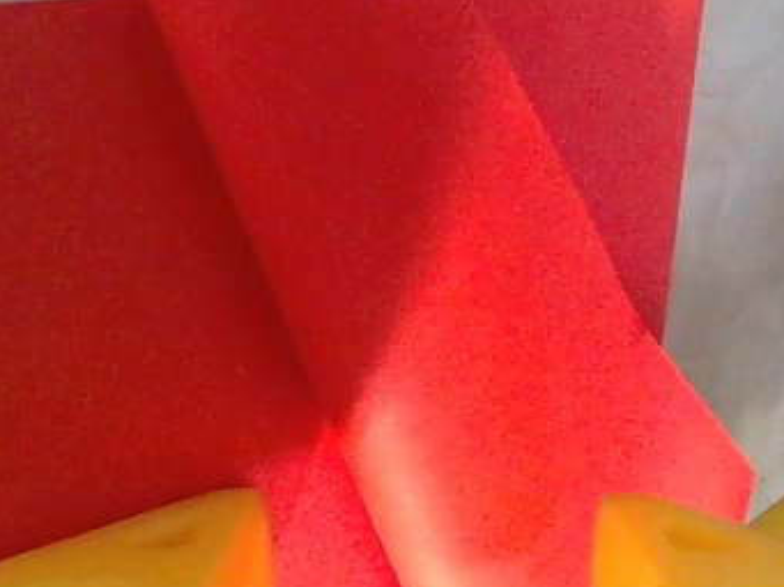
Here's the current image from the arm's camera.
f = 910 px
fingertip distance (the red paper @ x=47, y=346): 4.3 centimeters
